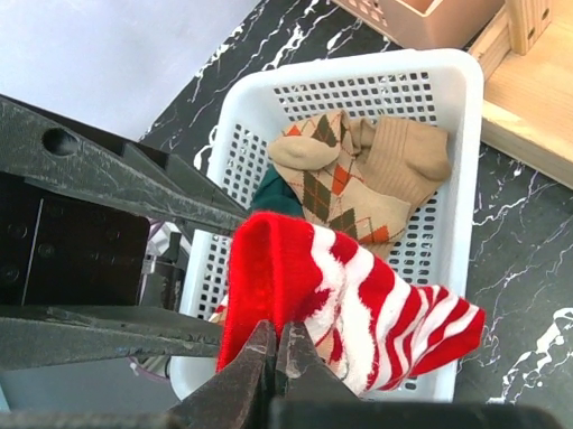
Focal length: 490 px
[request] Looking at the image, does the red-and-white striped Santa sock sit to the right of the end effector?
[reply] yes
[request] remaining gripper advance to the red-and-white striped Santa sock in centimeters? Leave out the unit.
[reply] 2.1
